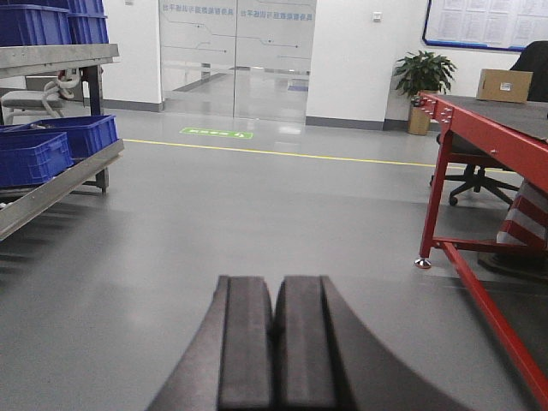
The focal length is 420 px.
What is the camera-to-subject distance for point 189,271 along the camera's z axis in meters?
1.890

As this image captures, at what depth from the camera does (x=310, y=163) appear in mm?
3580

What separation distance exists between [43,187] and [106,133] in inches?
27.48

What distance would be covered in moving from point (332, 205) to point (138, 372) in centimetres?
169.2

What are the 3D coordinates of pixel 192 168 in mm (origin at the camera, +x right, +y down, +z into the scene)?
(-643, -191, 3270)

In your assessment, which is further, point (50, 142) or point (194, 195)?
point (194, 195)

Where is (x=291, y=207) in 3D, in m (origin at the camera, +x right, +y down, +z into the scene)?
(0.103, 0.093, 2.651)

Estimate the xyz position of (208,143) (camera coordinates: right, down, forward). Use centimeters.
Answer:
(-63.6, -47.3, 402.8)

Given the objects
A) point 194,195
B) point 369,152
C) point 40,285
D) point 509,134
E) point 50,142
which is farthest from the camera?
point 369,152

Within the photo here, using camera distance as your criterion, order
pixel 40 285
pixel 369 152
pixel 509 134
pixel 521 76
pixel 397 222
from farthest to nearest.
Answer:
1. pixel 369 152
2. pixel 397 222
3. pixel 521 76
4. pixel 40 285
5. pixel 509 134

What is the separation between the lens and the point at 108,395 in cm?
124.4

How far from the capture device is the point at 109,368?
52.61 inches

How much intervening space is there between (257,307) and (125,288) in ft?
5.848

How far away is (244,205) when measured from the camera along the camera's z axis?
2.644 m

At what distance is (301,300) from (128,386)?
1.376m

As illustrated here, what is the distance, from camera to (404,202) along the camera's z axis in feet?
9.448

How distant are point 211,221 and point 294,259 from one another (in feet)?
1.916

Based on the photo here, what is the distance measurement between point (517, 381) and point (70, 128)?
219.7cm

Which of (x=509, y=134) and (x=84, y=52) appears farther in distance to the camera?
(x=84, y=52)

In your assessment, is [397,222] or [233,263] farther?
[397,222]

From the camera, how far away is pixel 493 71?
2.098 metres

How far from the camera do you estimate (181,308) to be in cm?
163.5

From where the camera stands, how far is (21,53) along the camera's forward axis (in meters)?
1.549
